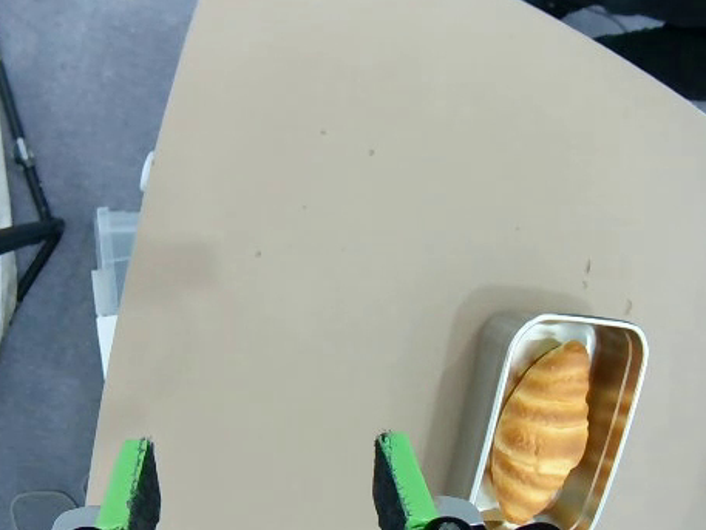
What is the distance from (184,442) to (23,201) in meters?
1.19

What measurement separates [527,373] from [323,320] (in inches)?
6.28

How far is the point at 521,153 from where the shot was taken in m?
0.39

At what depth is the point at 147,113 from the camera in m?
1.30

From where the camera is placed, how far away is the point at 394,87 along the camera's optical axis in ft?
1.19

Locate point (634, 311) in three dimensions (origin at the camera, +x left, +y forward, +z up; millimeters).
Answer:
(-239, 434, -34)

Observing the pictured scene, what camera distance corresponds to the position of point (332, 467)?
377 millimetres

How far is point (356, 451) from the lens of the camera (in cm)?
38.0

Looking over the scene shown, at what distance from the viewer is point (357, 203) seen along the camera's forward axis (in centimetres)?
36.4

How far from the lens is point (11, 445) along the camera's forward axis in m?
1.25

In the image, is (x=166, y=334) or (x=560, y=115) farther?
(x=560, y=115)

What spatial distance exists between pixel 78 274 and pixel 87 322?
4.88 inches

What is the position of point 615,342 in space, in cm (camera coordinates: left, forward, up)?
(-20.3, 39.6, -5.5)

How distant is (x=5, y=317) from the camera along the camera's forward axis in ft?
4.01

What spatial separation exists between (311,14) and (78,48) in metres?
1.18

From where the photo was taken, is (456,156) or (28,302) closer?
(456,156)

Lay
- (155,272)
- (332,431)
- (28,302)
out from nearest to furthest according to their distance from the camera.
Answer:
(155,272)
(332,431)
(28,302)

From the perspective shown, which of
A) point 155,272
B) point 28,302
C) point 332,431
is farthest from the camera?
point 28,302

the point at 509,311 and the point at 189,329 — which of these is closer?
the point at 189,329

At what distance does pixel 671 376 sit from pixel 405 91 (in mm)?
346

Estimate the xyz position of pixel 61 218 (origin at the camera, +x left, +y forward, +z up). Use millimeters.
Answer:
(692, 1213, 123)

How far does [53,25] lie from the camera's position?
48.05 inches

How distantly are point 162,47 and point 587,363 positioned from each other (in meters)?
1.27
